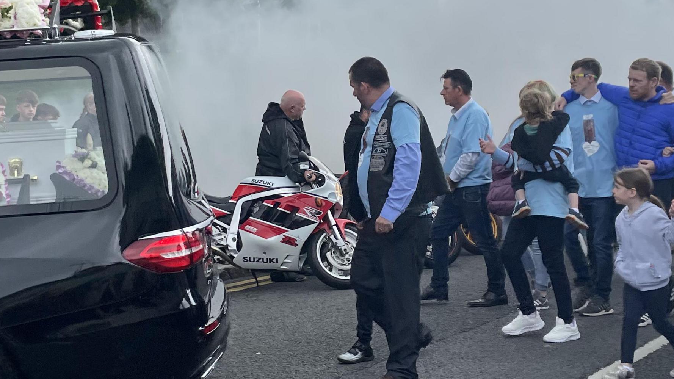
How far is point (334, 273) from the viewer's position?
31.8ft

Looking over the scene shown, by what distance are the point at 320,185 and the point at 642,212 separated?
4.02 metres

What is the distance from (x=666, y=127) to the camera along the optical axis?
26.3ft

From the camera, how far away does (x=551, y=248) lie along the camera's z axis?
7.31 metres

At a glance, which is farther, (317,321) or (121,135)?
(317,321)

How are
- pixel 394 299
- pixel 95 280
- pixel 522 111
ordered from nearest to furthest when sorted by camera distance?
1. pixel 95 280
2. pixel 394 299
3. pixel 522 111

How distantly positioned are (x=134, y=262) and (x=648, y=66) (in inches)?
179

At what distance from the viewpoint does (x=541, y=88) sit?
757 centimetres

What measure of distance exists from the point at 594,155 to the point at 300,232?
272 cm

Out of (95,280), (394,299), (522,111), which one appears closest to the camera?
(95,280)

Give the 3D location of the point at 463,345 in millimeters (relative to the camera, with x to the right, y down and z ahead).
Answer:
(802, 992, 7261)

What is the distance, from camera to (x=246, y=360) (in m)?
6.88

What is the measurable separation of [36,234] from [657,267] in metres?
3.33

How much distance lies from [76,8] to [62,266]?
1754 millimetres

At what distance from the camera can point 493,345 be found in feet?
23.7

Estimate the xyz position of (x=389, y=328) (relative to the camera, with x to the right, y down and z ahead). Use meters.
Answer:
(0.29, 0.75, 6.18)

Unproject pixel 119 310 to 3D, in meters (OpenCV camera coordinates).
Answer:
(-0.91, 0.50, 4.79)

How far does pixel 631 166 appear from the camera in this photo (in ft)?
26.4

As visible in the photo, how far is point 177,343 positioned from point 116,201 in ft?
2.19

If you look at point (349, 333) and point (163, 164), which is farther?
point (349, 333)

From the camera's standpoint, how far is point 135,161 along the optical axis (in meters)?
4.86

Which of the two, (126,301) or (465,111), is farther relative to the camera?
(465,111)

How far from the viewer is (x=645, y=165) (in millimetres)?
7965
